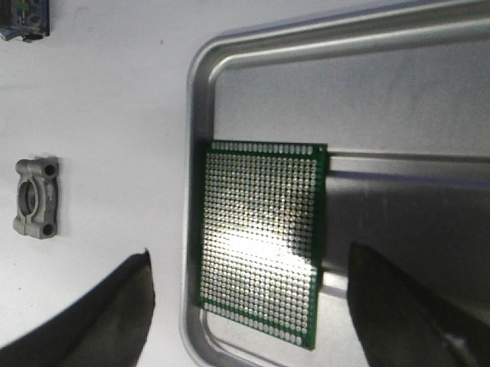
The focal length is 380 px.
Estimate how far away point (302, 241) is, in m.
0.147
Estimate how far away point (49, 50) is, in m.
0.260
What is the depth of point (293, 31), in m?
0.144
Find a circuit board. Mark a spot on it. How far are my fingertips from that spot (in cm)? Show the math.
Where the fingertips would meet: pixel (252, 278), depth: about 11.7 cm
Circuit board: pixel (264, 198), depth: about 15.7 cm
Forward = object depth - fingertip depth = 15.7 - 11.7 = 4.0 cm
Right of the fingertips: about 0.6 cm
Down from the fingertips: about -2.2 cm
Distance = sqrt(forward^2 + right^2 + down^2) = sqrt(4.0^2 + 0.6^2 + (-2.2)^2) = 4.6 cm
